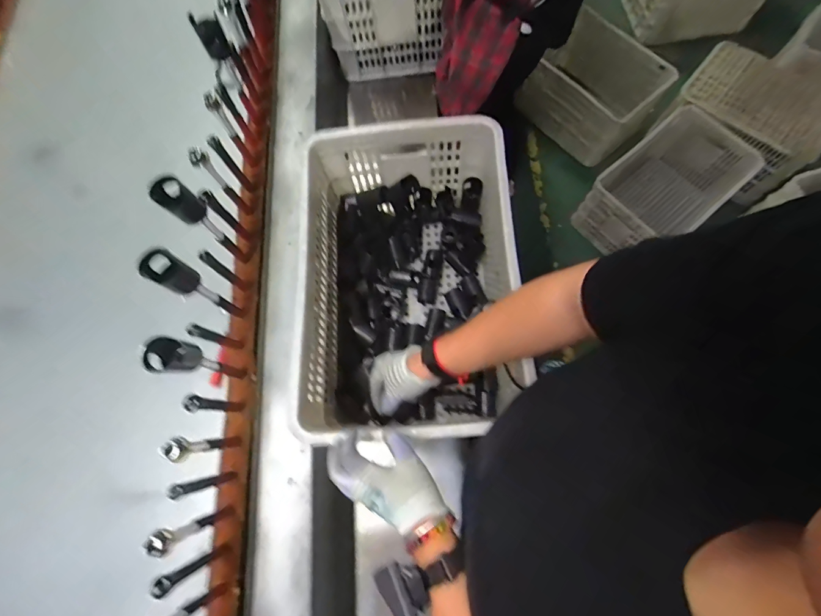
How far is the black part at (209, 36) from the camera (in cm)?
61.3
